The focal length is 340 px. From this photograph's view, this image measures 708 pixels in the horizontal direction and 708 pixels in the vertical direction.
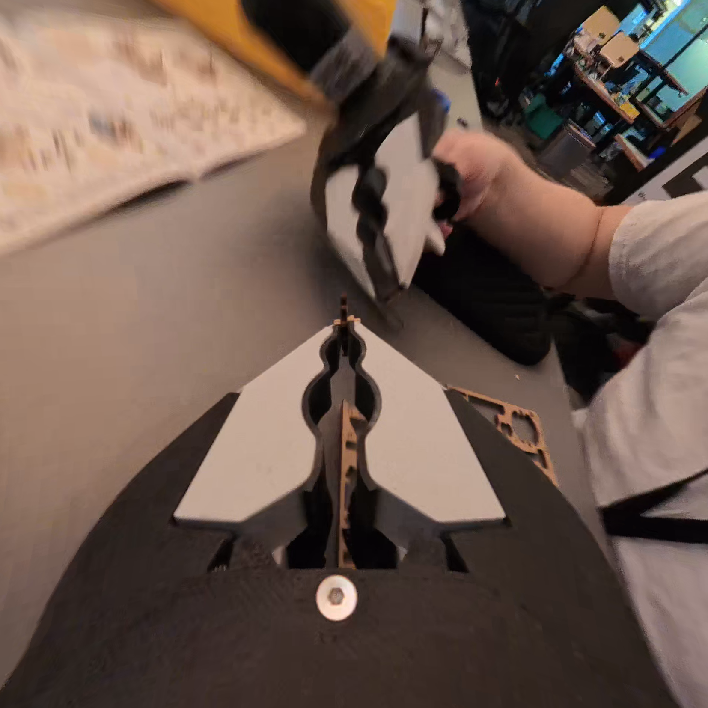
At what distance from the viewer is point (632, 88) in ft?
14.15

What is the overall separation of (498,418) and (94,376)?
0.25 m

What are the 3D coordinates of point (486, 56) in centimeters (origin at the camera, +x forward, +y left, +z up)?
(166.9, -63.0, 141.0)

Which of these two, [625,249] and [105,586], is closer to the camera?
[105,586]

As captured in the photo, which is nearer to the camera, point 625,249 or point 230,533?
point 230,533

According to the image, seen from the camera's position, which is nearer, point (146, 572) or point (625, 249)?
point (146, 572)

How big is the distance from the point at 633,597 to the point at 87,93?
48.8cm

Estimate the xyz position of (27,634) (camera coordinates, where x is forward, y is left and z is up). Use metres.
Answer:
(0.101, 0.099, -0.085)

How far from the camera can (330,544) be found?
15.8 centimetres

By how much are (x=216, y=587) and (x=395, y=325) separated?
0.22 meters

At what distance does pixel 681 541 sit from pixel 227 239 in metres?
0.35

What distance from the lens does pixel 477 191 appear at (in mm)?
275

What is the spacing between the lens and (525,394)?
0.30 meters

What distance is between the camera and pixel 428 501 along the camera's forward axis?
0.07 meters

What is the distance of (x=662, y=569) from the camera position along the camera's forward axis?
0.23m

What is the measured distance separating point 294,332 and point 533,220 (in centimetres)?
27.6

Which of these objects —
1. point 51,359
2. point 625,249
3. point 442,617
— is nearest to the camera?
point 442,617

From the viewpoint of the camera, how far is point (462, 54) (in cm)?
105.5

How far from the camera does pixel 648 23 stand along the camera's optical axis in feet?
13.81

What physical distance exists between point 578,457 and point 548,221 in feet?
0.73

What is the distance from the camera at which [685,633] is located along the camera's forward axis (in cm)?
21.2

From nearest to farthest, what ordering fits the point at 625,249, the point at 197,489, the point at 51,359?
the point at 197,489, the point at 51,359, the point at 625,249

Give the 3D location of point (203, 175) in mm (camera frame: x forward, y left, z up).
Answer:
(237, 104, 122)
